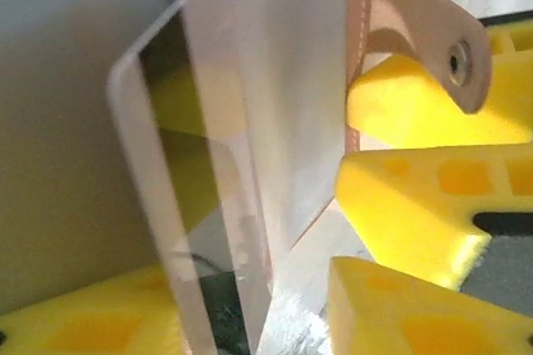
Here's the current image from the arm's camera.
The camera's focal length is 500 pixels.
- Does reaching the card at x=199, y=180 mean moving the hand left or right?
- left
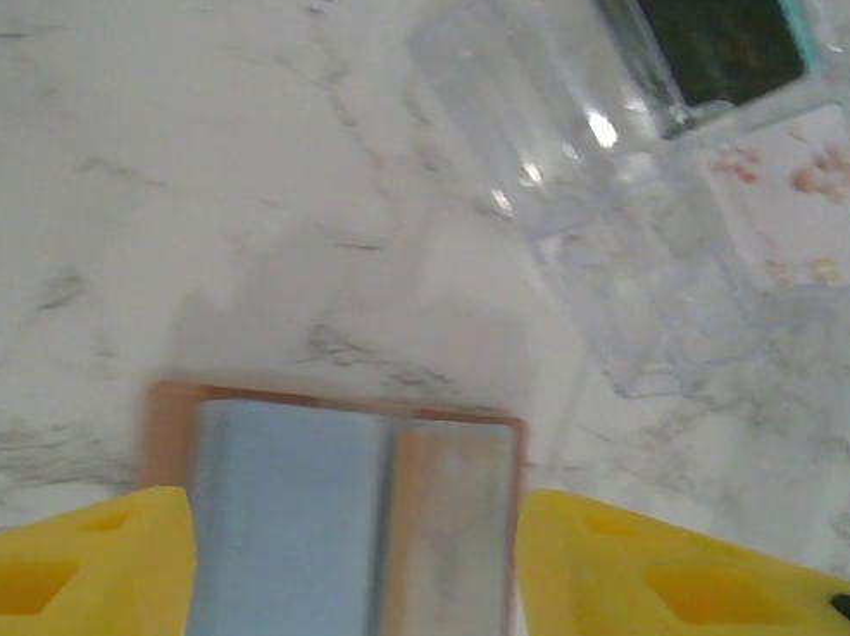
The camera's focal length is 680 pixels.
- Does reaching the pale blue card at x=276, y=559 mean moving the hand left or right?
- left
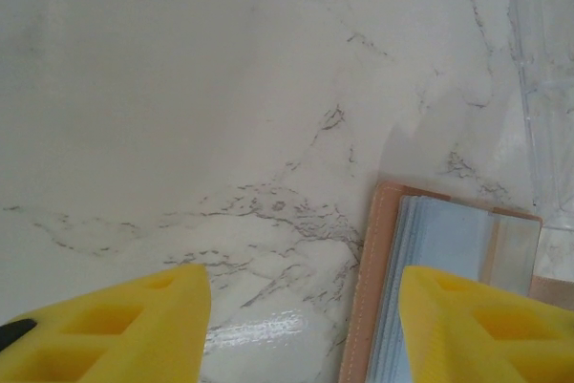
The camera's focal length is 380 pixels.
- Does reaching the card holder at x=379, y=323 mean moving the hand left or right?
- right
